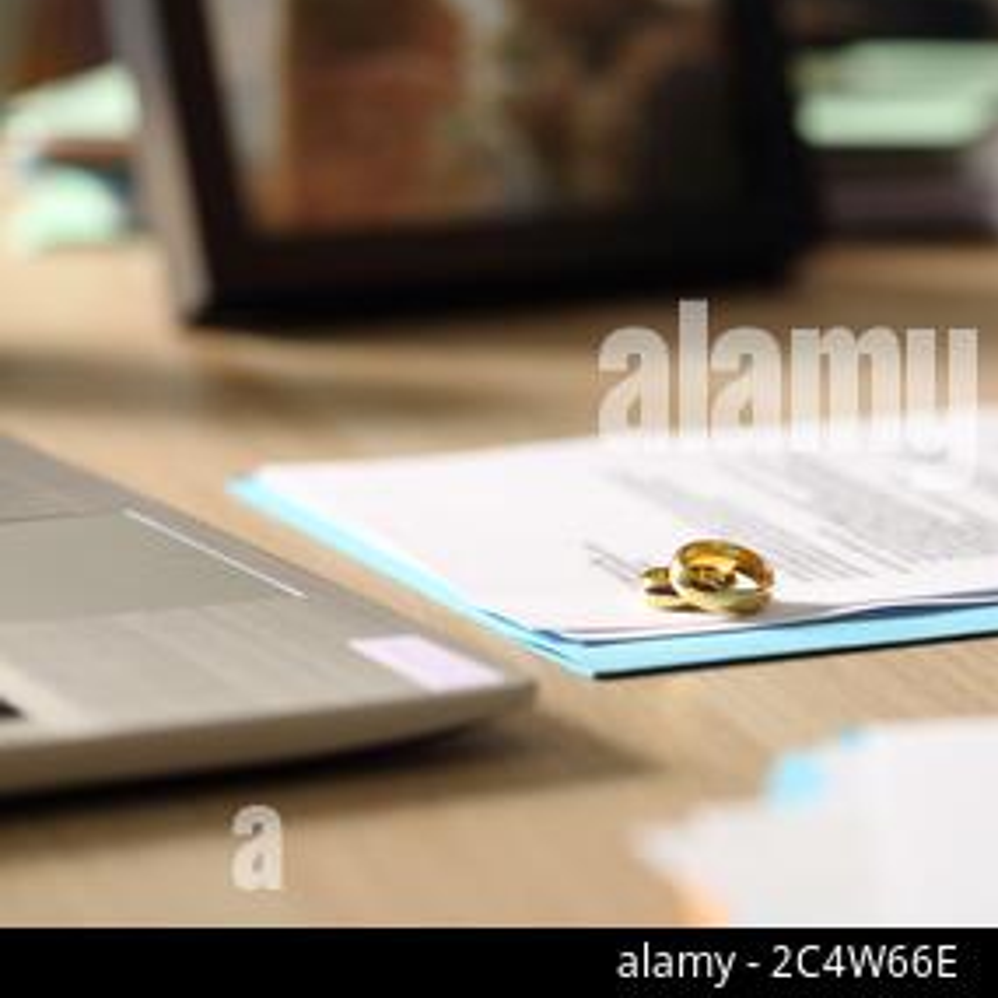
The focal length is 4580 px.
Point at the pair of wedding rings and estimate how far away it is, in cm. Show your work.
Location: (712, 579)
Opposite edges: (642, 583), (775, 579)
Apparent span = √((775 − 642)² + (583 − 579)²) = 133 px
Physical span ≈ 2.8 cm
Depth = focal length × physical span ÷ apparent span = 4580 × 2.8 ÷ 133 = 96.4 cm
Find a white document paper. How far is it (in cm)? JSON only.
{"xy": [940, 534], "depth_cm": 100.1}
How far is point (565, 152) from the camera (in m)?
1.281
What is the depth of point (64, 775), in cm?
84.5
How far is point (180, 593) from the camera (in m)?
0.919
